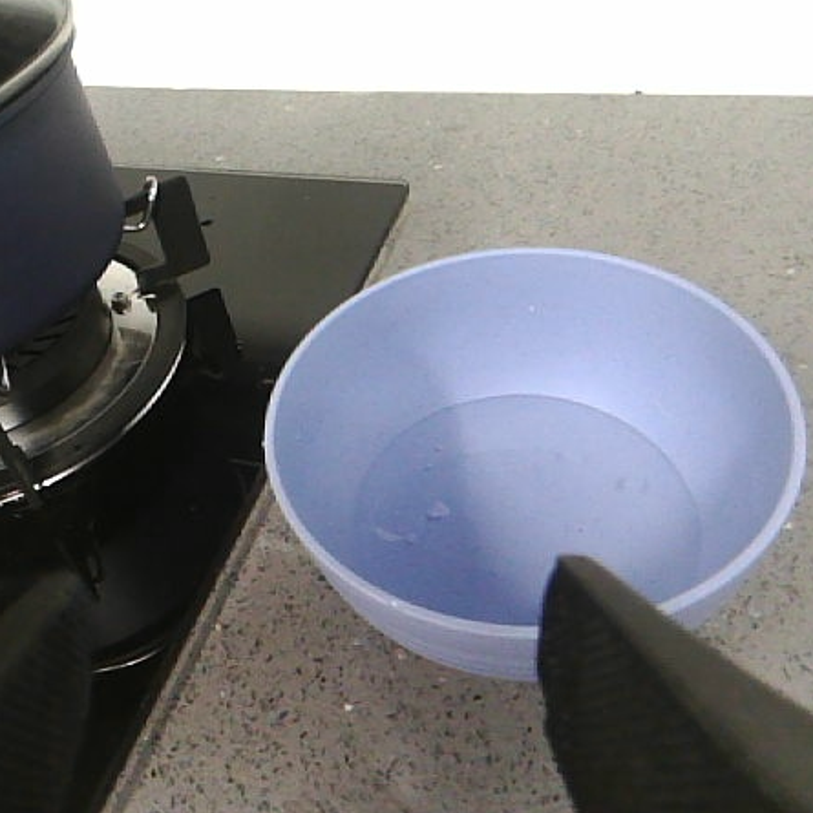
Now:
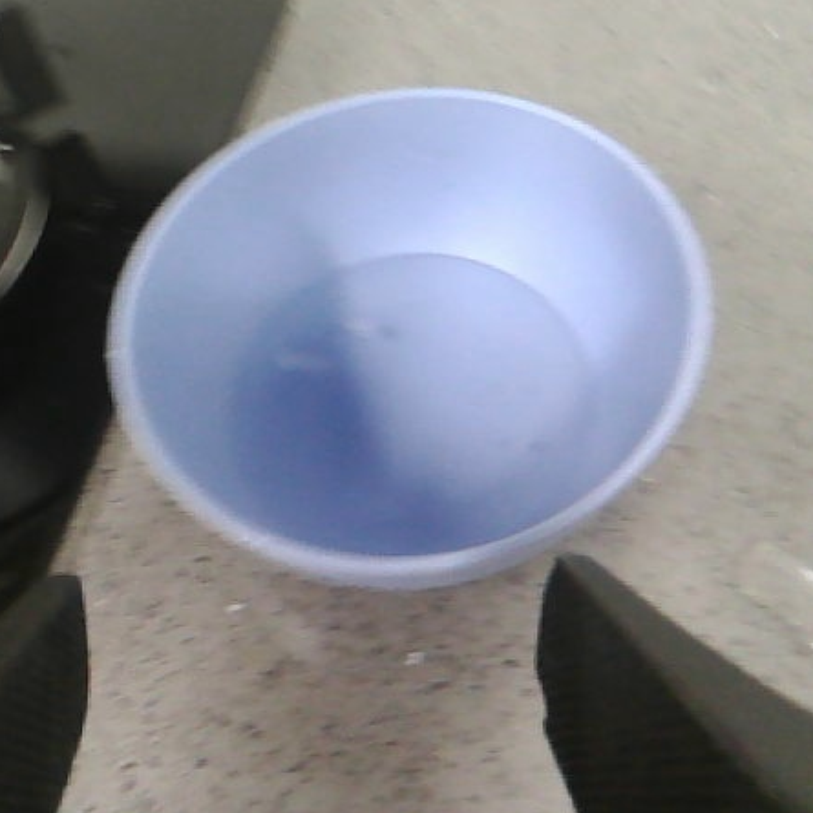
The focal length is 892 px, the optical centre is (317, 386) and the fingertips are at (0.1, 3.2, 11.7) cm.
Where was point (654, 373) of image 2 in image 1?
[756, 500]
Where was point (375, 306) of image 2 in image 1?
[487, 438]
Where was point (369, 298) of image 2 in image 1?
[482, 431]
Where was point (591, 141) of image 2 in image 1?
[689, 294]
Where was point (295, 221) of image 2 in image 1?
[415, 358]
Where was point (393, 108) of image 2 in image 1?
[506, 262]
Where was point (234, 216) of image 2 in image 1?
[363, 347]
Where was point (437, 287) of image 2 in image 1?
[544, 425]
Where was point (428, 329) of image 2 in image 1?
[536, 462]
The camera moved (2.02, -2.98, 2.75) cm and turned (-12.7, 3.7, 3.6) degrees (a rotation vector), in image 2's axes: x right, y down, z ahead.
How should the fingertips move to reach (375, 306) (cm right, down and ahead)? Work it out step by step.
Match in image 1: (487, 438)
Lens distortion: small
With the camera's turn undone = (487, 438) rotated by (12.7, -3.7, -3.6) degrees = (426, 230)
Disparity in y = 230 - 306 = -76 px
Pixels from centre = 230 - 386 = -156 px
Depth = (focal length * move down - pixels from centre * move ahead) / disparity = (892 * (-2.98) - (-156) * 2.75) / (-76) = (-2658.16 - (-429)) / (-76) = -2229.16 / (-76) = 29.3 cm
Right of the camera = (x - centre x) * depth / focal length = (375 - 317) * 29.3 / 892 = 1.9 cm
Down from the camera = (y - centre y) * depth / focal length = (306 - 386) * 29.3 / 892 = -2.6 cm
From the fingertips = (right, down, depth) - fingertips = (1.9, -2.6, 29.3) - (0.1, 3.2, 11.7) = (1.8, -5.8, 17.6) cm
Between the fingers? no
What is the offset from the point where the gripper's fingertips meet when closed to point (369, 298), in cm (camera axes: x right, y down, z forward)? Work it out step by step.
Match in image 1: (482, 431)
Lens distortion: small
With the camera's turn undone = (482, 431) rotated by (12.7, -3.7, -3.6) degrees = (421, 224)
Disparity in y = 224 - 298 = -74 px
Pixels from centre = 224 - 386 = -162 px
Depth = (focal length * move down - pixels from centre * move ahead) / disparity = (892 * (-2.98) - (-162) * 2.75) / (-74) = (-2658.16 - (-445.5)) / (-74) = -2212.66 / (-74) = 29.9 cm
Right of the camera = (x - centre x) * depth / focal length = (369 - 317) * 29.9 / 892 = 1.7 cm
Down from the camera = (y - centre y) * depth / focal length = (298 - 386) * 29.9 / 892 = -2.9 cm
From the fingertips = (right, down, depth) - fingertips = (1.7, -2.9, 29.9) - (0.1, 3.2, 11.7) = (1.6, -6.1, 18.2) cm
Between the fingers? no
